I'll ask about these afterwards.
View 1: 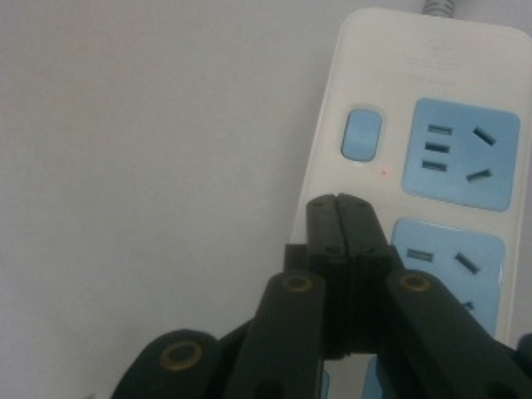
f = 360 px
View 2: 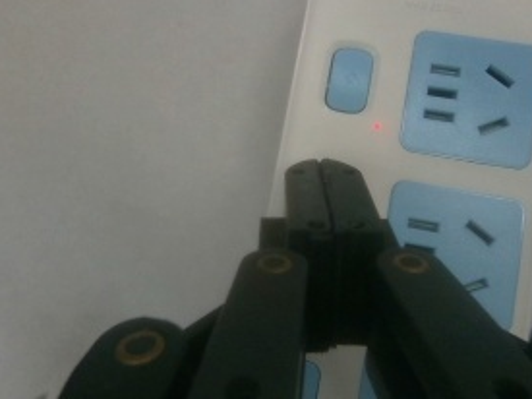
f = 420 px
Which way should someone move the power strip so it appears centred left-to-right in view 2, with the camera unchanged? left
